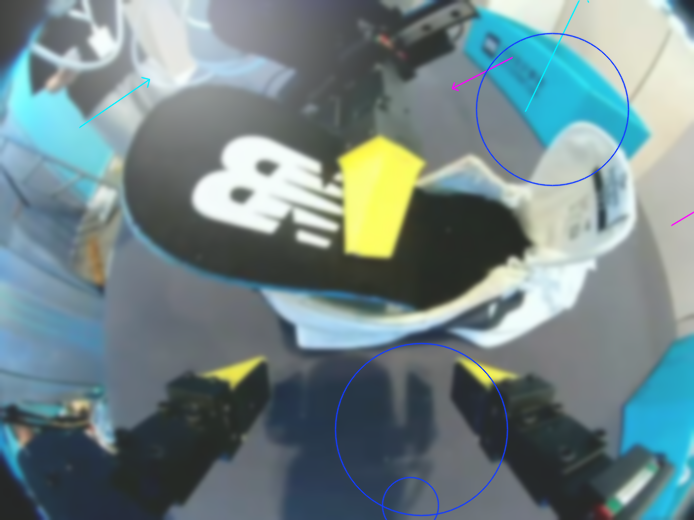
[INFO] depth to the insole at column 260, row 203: 6.7 centimeters.
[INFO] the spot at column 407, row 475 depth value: 15.4 centimeters.
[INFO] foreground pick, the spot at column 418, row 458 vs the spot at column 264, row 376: The spot at column 264, row 376.
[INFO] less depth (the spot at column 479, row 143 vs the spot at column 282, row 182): The spot at column 282, row 182.
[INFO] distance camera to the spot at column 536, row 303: 15.5 centimeters.
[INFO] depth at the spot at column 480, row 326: 16.1 centimeters.
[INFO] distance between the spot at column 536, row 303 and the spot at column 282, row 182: 19.1 centimeters.
